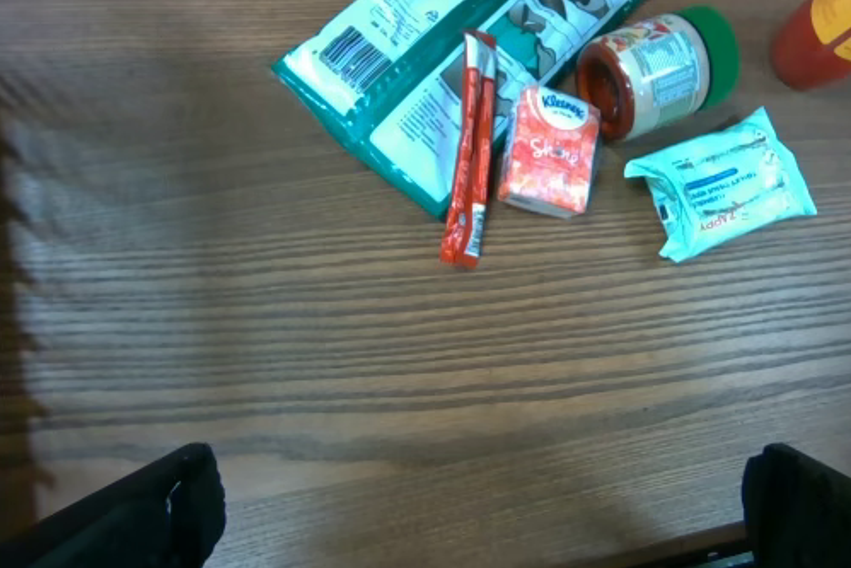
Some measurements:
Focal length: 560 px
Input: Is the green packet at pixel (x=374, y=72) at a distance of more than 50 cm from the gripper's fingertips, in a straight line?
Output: No
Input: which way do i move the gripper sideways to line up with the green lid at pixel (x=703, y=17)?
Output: Right
